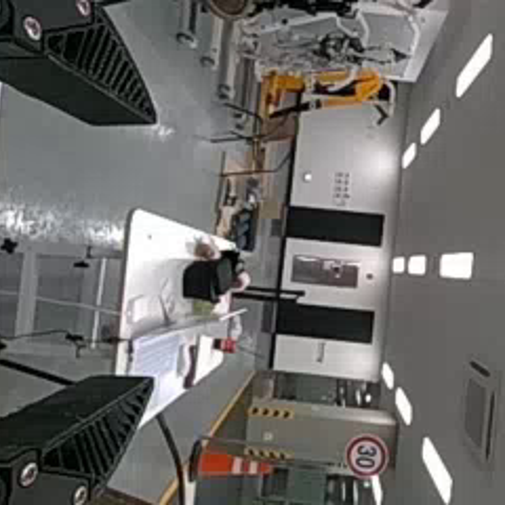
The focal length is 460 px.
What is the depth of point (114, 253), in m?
1.223
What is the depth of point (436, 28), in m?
7.123
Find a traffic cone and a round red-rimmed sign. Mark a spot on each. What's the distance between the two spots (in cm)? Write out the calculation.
Traffic cone: at (219, 466), depth: about 458.7 cm
Round red-rimmed sign: at (367, 449), depth: about 493.7 cm
Offset across the image: about 152.4 cm
Depth offset = 493.7 - 458.7 = 35.0 cm
Straight-line distance = sqrt(offset across the image^2 + depth offset^2) = sqrt(152.4^2 + 35.0^2) = 156.4 cm
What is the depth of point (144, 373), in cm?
124.7
